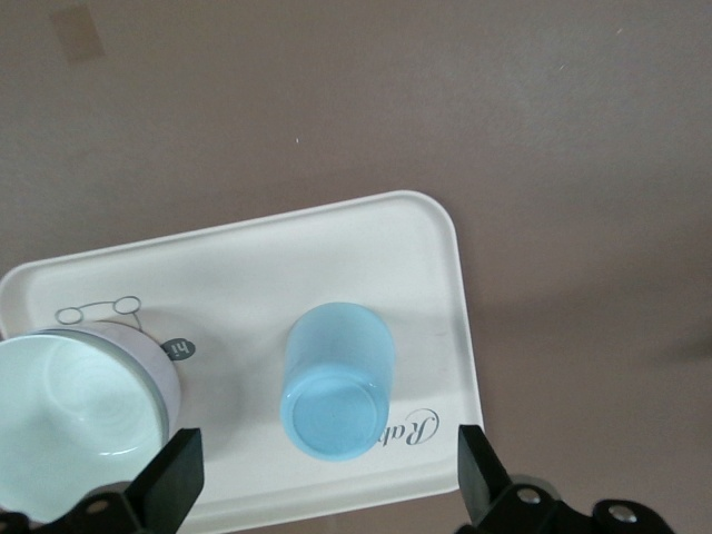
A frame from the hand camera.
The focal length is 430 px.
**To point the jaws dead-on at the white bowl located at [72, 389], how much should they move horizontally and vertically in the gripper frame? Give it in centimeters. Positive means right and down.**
-18.2, 2.8

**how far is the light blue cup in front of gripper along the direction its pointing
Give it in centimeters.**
4.1

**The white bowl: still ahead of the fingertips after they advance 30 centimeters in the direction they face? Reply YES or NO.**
NO

